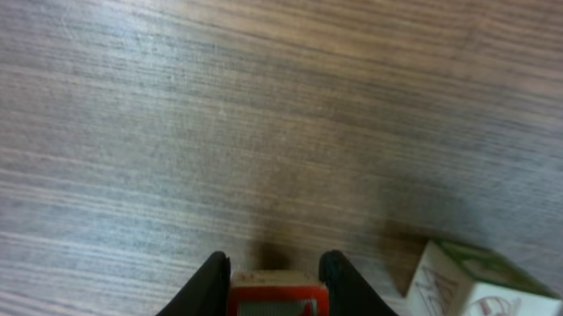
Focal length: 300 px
Query: How far is the spot at pixel <20, 139> from where the picture was taken? Roughly is fine. Say it as you would aloud.
Result: one hundred thirteen millimetres
Query: Ranking the spot at pixel <456, 307> and the spot at pixel <121, 225> by distance from the camera, which comes out farther?
Result: the spot at pixel <121, 225>
Query: The spot at pixel <246, 127> is less than 260 millimetres from camera, true? (Y/N)
Result: Y
Query: Please tell me the depth of the spot at pixel <101, 168> as seen from the camera. Roughly is fine. Say it as you would aloud.
Result: one hundred fifteen millimetres
Query: From where this photo was taken, how far away is the spot at pixel <151, 171>? Roughly is fine. Say it as you would aloud.
Result: one hundred fifteen millimetres
Query: Not the pixel distance, the real one: how far is the spot at pixel <151, 171> from the spot at pixel <20, 139>? Roughly is fine. Say it as you would aloud.
Result: fifty-one millimetres
Query: How distant is the spot at pixel <121, 225> from the spot at pixel <101, 168>? Roughly is fine. Say it as you would aloud.
Result: twenty-four millimetres
